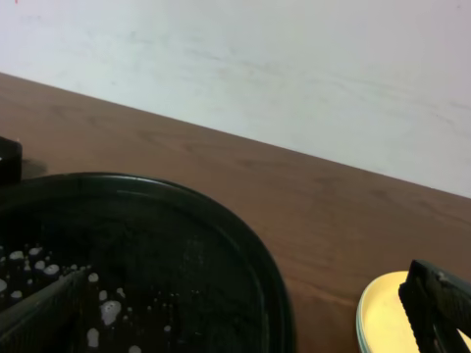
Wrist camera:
Where does the yellow plate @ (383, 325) sit, left or right, with respect to the gripper? -> Easy: right.
